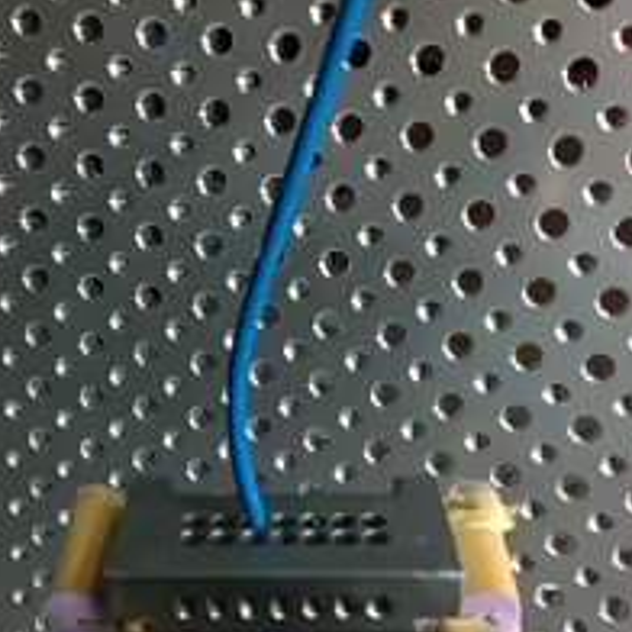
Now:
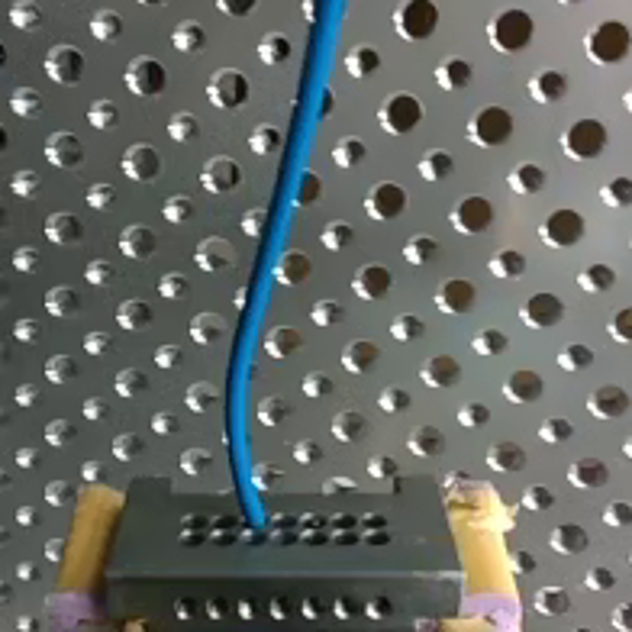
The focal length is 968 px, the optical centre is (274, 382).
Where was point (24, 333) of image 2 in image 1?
[167, 442]
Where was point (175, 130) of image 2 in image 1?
[290, 292]
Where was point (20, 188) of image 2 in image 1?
[169, 333]
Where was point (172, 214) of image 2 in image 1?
[286, 353]
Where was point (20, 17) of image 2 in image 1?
[174, 211]
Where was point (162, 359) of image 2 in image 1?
[276, 462]
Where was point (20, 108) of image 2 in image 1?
[171, 275]
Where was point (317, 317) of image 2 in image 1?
[400, 432]
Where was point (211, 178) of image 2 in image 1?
[317, 327]
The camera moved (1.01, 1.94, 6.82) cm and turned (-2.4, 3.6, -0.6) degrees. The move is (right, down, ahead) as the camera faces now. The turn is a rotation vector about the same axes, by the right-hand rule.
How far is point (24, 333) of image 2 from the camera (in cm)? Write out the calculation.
Same point in image 1: (167, 442)
Lens distortion: small
Without the rotation = (167, 442) rotated by (2.4, -3.6, 0.6) degrees = (105, 400)
Shift in x = 105 - 24 = 81 px
Pixels from centre = 105 - 274 = -169 px
Depth = (focal length * move right - pixels from centre * move ahead) / shift = (968 * 1.01 - (-169) * 6.82) / 81 = (977.68 - (-1152.58)) / 81 = 2130.26 / 81 = 26.3 cm
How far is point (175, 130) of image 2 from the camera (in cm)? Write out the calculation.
Same point in image 1: (290, 292)
Lens distortion: small
Without the rotation = (290, 292) rotated by (2.4, -3.6, 0.6) degrees = (230, 251)
Shift in y = 251 - 130 = 121 px
Pixels from centre = 251 - 382 = -131 px
Depth = (focal length * move down - pixels from centre * move ahead) / shift = (968 * 1.94 - (-131) * 6.82) / 121 = (1877.92 - (-893.42)) / 121 = 2771.34 / 121 = 22.9 cm
